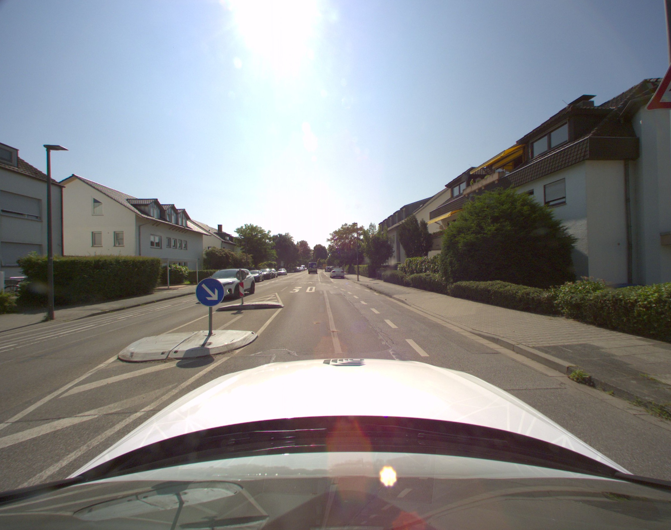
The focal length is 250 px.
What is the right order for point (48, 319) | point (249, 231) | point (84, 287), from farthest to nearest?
point (249, 231) → point (84, 287) → point (48, 319)

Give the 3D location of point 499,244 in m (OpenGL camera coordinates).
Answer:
(6.17, 0.73, -9.72)

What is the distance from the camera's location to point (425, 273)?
46.0ft

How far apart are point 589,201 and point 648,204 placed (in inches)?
74.9

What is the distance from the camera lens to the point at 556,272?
30.8 ft

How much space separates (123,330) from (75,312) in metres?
5.80

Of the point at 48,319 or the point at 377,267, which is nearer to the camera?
the point at 48,319

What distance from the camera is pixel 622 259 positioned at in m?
10.7

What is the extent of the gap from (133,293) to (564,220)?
23807 millimetres

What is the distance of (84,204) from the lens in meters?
24.2

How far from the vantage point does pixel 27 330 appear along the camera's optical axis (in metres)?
7.93

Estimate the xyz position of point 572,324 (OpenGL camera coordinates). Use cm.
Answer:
(528, -138, -570)

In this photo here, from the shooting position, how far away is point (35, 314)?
393 inches

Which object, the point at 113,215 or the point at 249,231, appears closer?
the point at 113,215

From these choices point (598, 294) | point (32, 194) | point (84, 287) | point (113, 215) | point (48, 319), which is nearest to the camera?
point (598, 294)

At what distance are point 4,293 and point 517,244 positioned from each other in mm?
19947

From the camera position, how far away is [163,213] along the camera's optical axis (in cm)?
2944

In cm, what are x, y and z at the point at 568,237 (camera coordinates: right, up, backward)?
(941, 107, -1032)

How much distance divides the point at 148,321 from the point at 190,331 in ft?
10.8

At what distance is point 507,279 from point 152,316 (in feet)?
44.8

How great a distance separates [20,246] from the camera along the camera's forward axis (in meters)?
15.2

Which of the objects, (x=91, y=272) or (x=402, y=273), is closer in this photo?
(x=91, y=272)

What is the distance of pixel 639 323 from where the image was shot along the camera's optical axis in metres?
4.76
